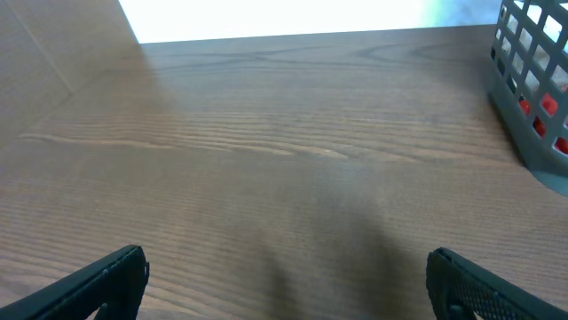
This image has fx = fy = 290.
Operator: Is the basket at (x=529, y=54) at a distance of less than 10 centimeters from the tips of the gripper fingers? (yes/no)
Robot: No
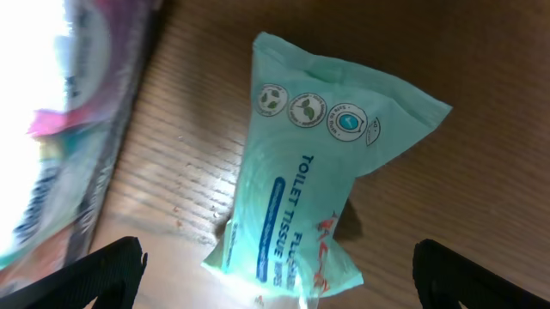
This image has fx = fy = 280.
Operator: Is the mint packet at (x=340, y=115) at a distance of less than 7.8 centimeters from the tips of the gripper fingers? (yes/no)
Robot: Yes
